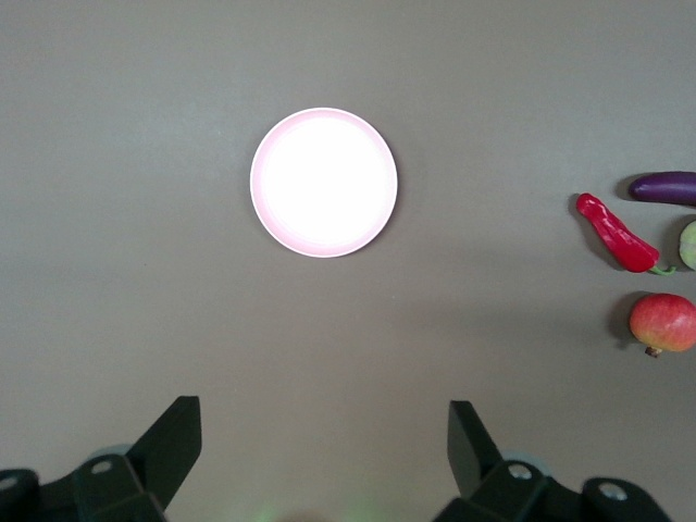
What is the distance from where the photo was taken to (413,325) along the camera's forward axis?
622mm

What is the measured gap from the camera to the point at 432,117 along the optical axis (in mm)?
568

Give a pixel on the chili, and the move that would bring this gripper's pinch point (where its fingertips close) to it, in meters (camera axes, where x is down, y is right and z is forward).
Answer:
(618, 231), offset (-0.108, 0.362, 0.387)

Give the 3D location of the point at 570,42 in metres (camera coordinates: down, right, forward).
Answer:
(-0.291, 0.285, 0.545)

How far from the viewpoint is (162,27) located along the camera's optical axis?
0.56 metres

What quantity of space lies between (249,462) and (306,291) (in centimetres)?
30.2

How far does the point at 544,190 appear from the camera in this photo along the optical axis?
579 millimetres

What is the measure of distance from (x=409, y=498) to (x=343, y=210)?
18.57 inches

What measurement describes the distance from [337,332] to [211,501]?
1.203 feet

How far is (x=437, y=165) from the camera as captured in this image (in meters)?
0.58

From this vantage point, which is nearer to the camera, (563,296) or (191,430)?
(191,430)

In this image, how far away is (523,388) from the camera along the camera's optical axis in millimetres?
632

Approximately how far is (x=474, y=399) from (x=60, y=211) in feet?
2.23

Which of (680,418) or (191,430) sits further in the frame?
(680,418)

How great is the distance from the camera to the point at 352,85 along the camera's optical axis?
0.56m

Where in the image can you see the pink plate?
[324,182]

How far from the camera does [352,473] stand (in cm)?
67.1

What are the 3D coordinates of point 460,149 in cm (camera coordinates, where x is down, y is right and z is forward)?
(-15.9, 14.9, 57.4)

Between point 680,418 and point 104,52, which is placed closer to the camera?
point 104,52
